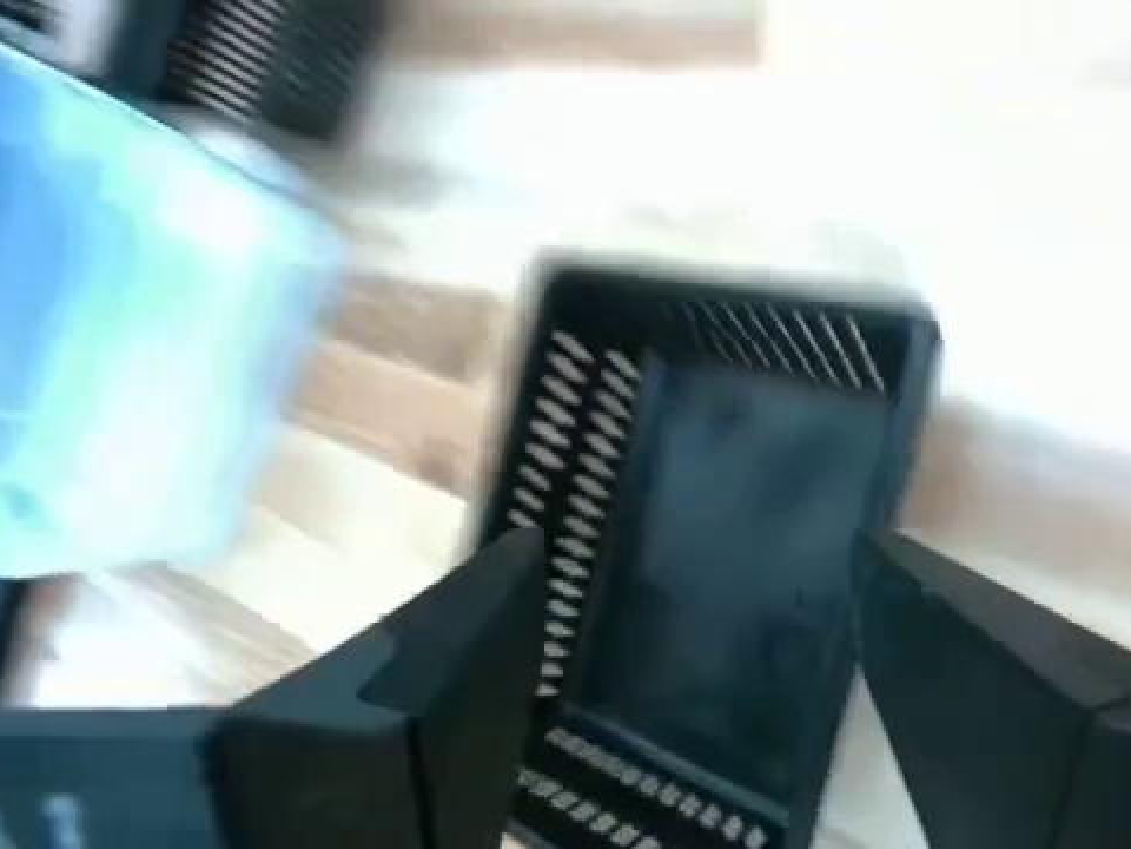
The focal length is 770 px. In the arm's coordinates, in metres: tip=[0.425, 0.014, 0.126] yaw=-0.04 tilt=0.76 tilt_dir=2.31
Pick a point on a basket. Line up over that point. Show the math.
Basket: pixel (717, 413)
Spot straight below the gripper: (920, 555)
Offset right in the image ≈ -0.060 m
Offset up in the image ≈ 0.046 m
Image right, in the arm's axes = (cos(yaw), sin(yaw)) = (cos(-0.04), sin(-0.04)) = (0.999, -0.040)
Image up, in the arm's axes = (-sin(yaw), cos(yaw)) = (0.040, 0.999)
Move = offset right × image right + offset up × image up = -0.060 × (0.999, -0.040) + 0.046 × (0.040, 0.999) = (-0.058, 0.048) m
Goal = tip + move = (0.425, 0.014) + (-0.058, 0.048) = (0.367, 0.062) m
Length of the move = √((-0.058)² + 0.048²) = 0.075 m
Lined up to begin with (within 0.02 m)? 0.075 ≥ 0.02, so no
